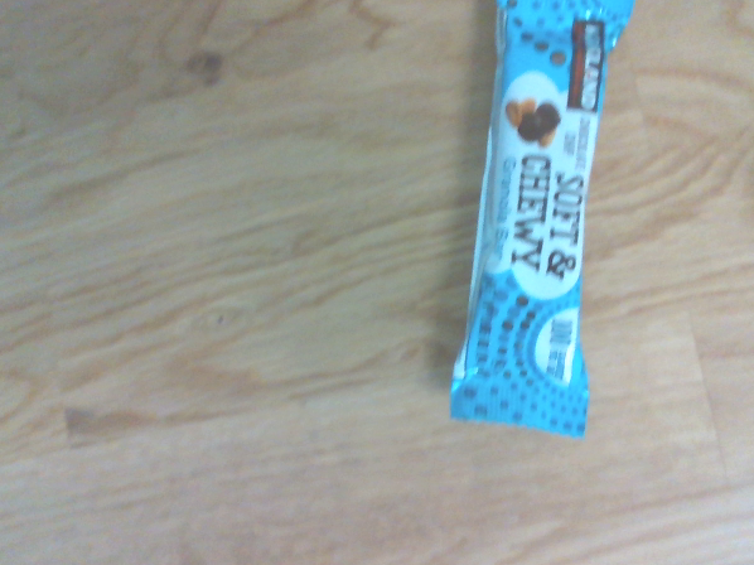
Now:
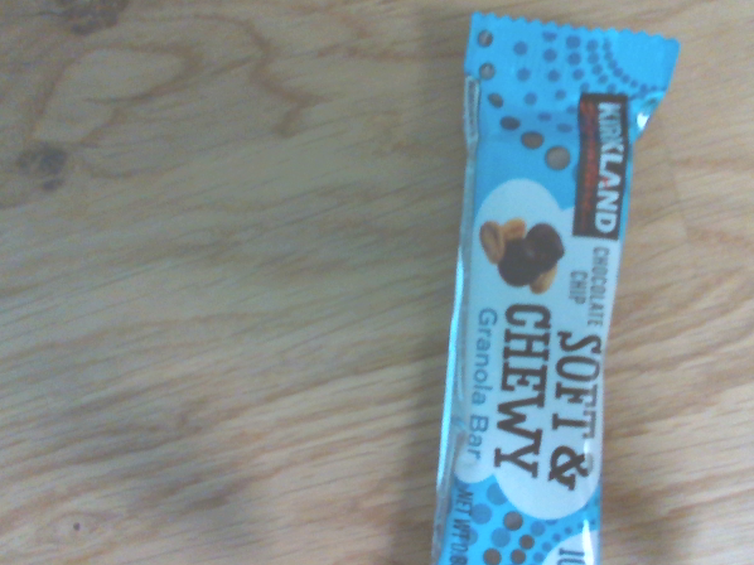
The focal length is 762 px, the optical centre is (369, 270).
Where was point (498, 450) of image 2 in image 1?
[514, 253]
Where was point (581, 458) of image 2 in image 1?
[568, 258]
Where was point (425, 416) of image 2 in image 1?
[462, 245]
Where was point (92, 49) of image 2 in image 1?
out of view
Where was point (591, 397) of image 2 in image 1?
[576, 218]
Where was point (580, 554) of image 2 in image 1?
[566, 326]
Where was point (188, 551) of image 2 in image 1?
[299, 333]
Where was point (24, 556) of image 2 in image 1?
[185, 336]
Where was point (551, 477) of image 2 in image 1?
[548, 271]
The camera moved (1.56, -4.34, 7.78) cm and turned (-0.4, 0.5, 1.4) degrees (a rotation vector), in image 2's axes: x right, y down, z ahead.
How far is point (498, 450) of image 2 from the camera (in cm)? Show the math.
Same point in image 1: (514, 253)
Lens distortion: small
Without the rotation = (514, 253) rotated by (0.4, -0.5, -1.4) degrees = (507, 244)
Shift in y = 244 - 450 = -206 px
Pixels from centre = 244 - 270 = -26 px
Depth = (focal length * move down - pixels from centre * move ahead) / shift = (762 * (-4.34) - (-26) * 7.78) / (-206) = (-3307.08 - (-202.28)) / (-206) = -3104.8 / (-206) = 15.1 cm
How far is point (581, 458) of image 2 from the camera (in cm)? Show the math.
Same point in image 1: (568, 258)
Lens distortion: small
Without the rotation = (568, 258) rotated by (0.4, -0.5, -1.4) degrees = (561, 248)
Shift in y = 248 - 458 = -210 px
Pixels from centre = 248 - 270 = -22 px
Depth = (focal length * move down - pixels from centre * move ahead) / shift = (762 * (-4.34) - (-22) * 7.78) / (-210) = (-3307.08 - (-171.16)) / (-210) = -3135.92 / (-210) = 14.9 cm
